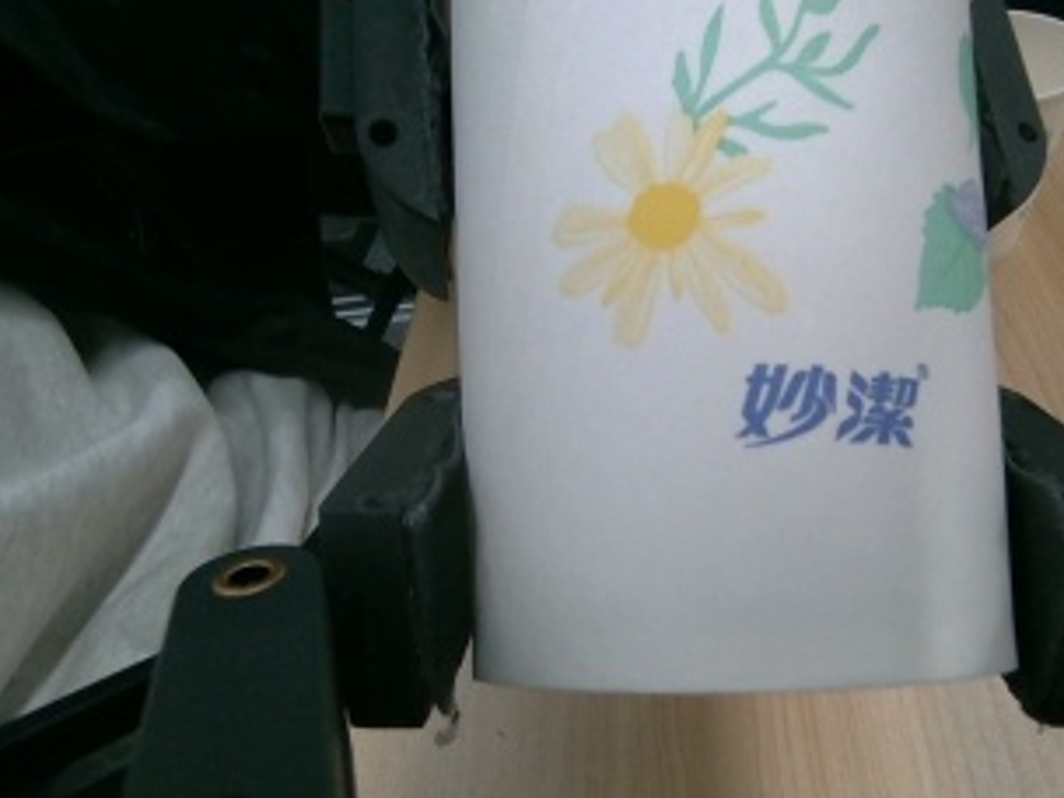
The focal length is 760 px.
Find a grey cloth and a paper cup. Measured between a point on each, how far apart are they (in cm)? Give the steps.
Grey cloth: pixel (99, 470), depth ≈ 23.2 cm
Paper cup: pixel (733, 383), depth ≈ 6.9 cm
Difference across the image ≈ 17.7 cm
Depth difference = 23.2 - 6.9 = 16.3 cm
Straight-line distance = √(difference across the image² + depth difference²) = √(17.7² + 16.3²) = 24.1 cm
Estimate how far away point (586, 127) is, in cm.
7.2
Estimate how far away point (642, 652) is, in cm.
6.9
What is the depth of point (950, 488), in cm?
7.3
